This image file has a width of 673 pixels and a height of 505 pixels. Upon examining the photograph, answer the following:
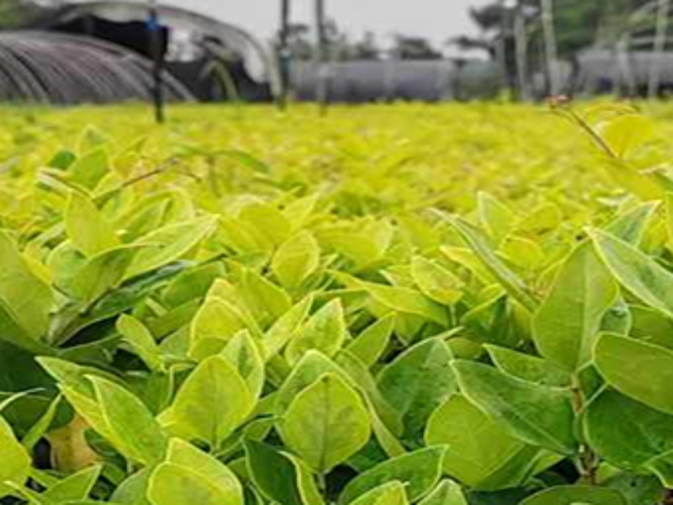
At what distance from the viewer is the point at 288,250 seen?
3.93 feet

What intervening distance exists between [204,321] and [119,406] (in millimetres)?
157

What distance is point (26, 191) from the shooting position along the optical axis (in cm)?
162

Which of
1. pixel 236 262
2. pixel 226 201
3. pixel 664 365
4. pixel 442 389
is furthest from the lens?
pixel 226 201

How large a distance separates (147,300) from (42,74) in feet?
71.9

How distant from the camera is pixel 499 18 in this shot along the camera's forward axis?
27.9 m

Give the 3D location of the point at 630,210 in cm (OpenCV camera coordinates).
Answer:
(21, -3, 106)

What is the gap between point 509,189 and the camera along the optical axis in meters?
2.33

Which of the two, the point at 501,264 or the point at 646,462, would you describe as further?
the point at 501,264

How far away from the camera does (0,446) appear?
0.77m

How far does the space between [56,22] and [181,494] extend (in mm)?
31138

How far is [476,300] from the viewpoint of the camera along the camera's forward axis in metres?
1.11

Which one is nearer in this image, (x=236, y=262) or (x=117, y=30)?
(x=236, y=262)

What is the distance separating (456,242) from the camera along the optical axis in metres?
1.36

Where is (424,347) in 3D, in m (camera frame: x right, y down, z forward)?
(0.06, 0.06, 0.94)

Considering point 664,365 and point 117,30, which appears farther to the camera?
point 117,30

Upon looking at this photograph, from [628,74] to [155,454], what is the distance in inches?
489

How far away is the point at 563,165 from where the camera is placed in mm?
2830

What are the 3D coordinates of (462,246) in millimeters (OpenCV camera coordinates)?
(106, -5, 1225)

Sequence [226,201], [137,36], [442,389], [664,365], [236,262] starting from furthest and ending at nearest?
[137,36] → [226,201] → [236,262] → [442,389] → [664,365]

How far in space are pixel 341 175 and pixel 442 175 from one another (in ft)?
0.61

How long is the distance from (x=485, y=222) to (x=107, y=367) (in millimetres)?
416

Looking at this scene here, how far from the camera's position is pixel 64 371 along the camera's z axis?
899mm
